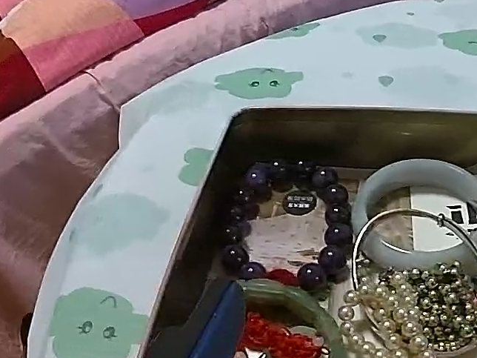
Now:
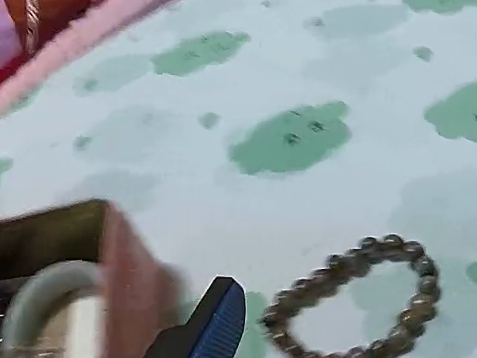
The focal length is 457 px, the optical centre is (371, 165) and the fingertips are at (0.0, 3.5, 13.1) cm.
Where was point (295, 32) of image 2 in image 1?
out of view
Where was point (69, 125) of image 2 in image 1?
[361, 63]
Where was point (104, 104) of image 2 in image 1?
[396, 56]
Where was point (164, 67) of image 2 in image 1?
[453, 44]
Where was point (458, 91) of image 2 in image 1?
out of view
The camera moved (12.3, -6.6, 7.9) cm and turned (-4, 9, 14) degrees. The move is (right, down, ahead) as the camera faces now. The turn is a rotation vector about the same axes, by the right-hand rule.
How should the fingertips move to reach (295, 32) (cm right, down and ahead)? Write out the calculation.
Same point in image 1: out of view, so can't triangulate
Estimated depth ~ 29.9 cm
Right of the camera ~ -5.2 cm
Down from the camera ~ -9.1 cm
Offset = (right, down, depth) - fingertips = (-5.2, -9.1, 29.9) - (0.0, 3.5, 13.1) = (-5.2, -12.6, 16.8) cm
Would the fingertips close on that exact spot? no
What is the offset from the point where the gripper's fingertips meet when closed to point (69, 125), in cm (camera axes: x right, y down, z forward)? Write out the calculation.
Same point in image 1: (361, 63)
Lens distortion: too large to triangulate
Estimated depth ~ 25.8 cm
Right of the camera ~ -20.4 cm
Down from the camera ~ -2.7 cm
Offset = (right, down, depth) - fingertips = (-20.4, -2.7, 25.8) - (0.0, 3.5, 13.1) = (-20.4, -6.2, 12.7) cm
Would the fingertips close on that exact spot? no
